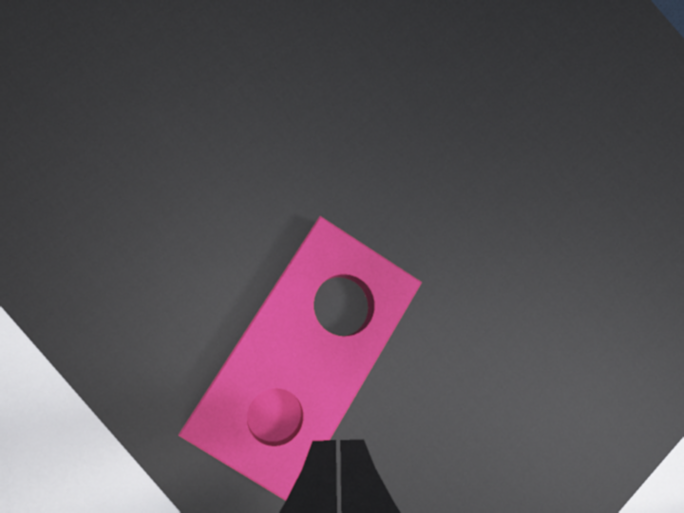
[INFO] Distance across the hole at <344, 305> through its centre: 2 centimetres
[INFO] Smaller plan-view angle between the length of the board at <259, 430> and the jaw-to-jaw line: 57°
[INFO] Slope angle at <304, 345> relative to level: 0°
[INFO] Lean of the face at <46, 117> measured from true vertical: 90°
